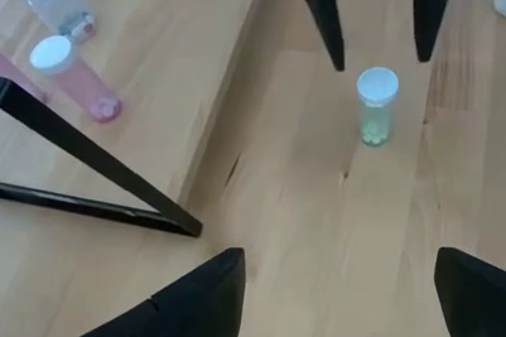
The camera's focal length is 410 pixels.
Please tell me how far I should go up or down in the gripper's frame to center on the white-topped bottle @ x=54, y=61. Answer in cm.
The gripper should go 5.0 cm up.
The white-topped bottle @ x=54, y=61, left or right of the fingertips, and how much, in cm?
16.1 cm left, roughly.
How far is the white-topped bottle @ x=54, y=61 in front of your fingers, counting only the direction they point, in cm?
It's 16.4 cm.
